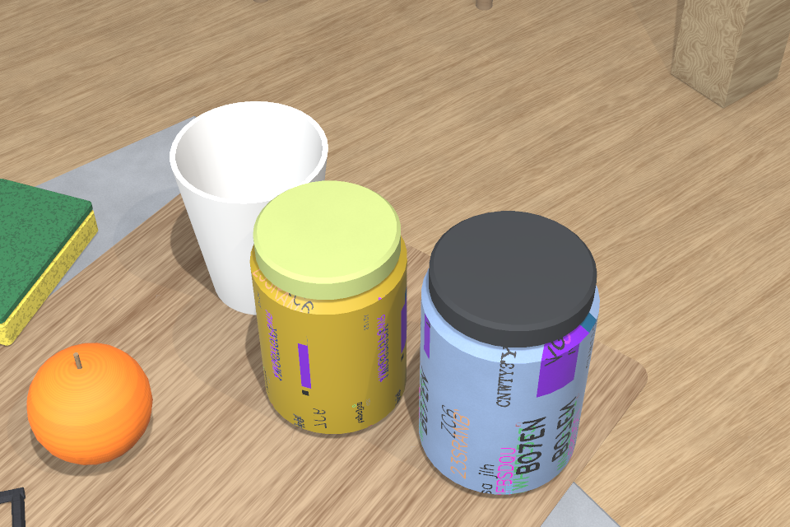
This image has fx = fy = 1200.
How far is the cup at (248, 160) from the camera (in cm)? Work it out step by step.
Real span ≈ 9.4 cm
Endpoints: (202, 252), (277, 104)
Span in the image = √((277 − 202)² + (252 − 104)²) = 166 px
Distance from the camera = focal length × real span ÷ span in the image = 1200 × 9.4 ÷ 166 = 68.0 cm
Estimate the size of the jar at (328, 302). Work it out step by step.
Real span ≈ 13.4 cm
Endpoints: (328, 181), (328, 433)
Span in the image = 433 − 181 = 252 px
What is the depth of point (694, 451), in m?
1.388
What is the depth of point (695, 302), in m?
1.552
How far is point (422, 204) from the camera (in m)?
1.684
